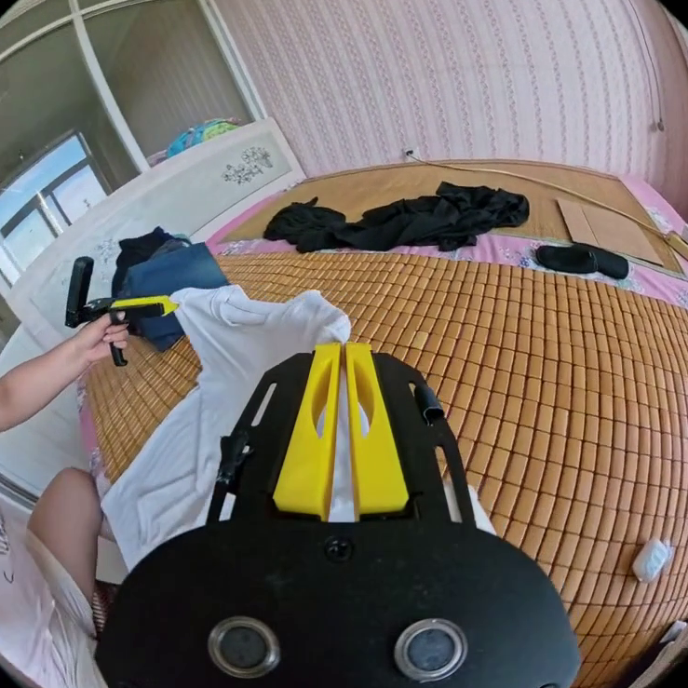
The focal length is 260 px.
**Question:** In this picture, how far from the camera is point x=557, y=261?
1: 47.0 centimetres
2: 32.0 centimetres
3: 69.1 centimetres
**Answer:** 1

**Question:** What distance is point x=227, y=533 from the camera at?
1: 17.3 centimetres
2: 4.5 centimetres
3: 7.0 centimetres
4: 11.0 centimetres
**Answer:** 2

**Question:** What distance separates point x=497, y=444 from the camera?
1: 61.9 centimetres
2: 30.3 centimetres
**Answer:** 2

